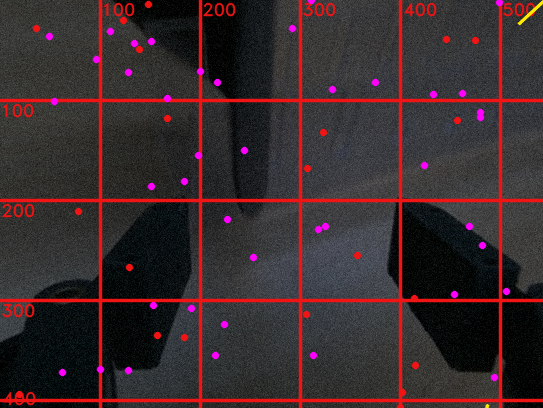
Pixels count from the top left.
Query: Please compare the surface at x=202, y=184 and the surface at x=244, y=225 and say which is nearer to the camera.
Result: The surface at x=202, y=184
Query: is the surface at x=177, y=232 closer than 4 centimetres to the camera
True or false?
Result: False
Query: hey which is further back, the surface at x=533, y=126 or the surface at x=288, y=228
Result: The surface at x=533, y=126
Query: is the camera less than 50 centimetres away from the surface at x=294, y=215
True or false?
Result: True
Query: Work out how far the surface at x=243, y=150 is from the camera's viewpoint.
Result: 14.2 centimetres
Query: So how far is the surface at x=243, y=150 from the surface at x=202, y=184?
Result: 2.7 centimetres
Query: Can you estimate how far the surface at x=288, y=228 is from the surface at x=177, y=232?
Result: 10.3 centimetres
